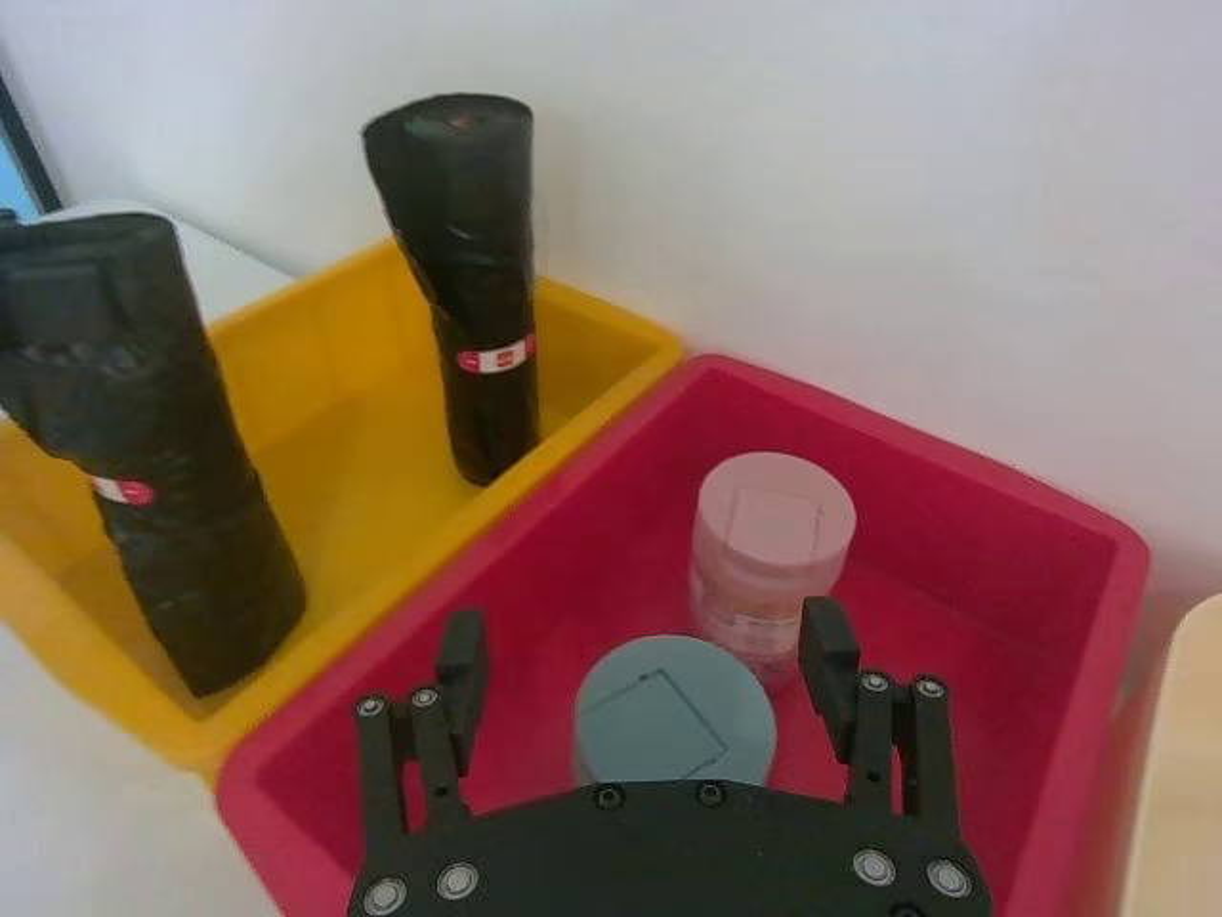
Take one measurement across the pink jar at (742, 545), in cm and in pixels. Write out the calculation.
True size ≈ 4.9 cm
Opposite edges: (695, 518), (830, 594)
Size in pixels = √((830 − 695)² + (594 − 518)²) = 155 px
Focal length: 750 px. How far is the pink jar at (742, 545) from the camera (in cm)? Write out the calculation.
Depth = focal length × true size ÷ size in pixels = 750 × 4.9 ÷ 155 = 23.7 cm
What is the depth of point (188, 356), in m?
0.213
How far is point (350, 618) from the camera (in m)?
0.216
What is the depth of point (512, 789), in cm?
24.9
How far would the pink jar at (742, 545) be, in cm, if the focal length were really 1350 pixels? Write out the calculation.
Depth = focal length × true size ÷ size in pixels = 1350 × 4.9 ÷ 155 = 42.7 cm
